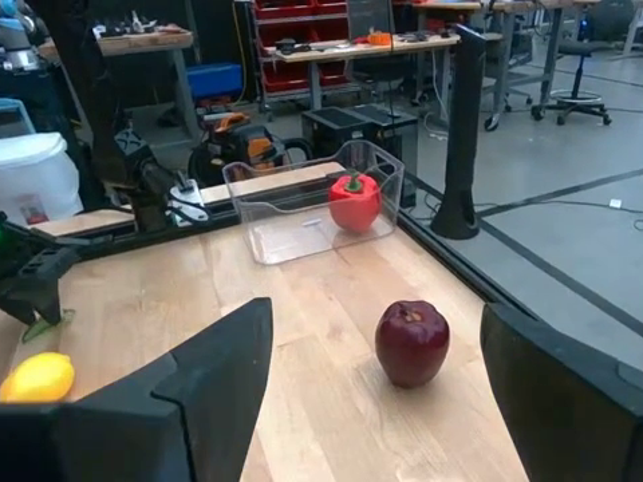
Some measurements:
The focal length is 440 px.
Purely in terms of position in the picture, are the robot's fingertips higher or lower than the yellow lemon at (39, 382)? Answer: higher
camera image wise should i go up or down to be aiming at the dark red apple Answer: down
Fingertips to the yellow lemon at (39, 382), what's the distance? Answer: 0.440m
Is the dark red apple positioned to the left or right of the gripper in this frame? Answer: right
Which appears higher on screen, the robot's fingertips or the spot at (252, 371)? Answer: the robot's fingertips
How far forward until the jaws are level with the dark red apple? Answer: 0.240m
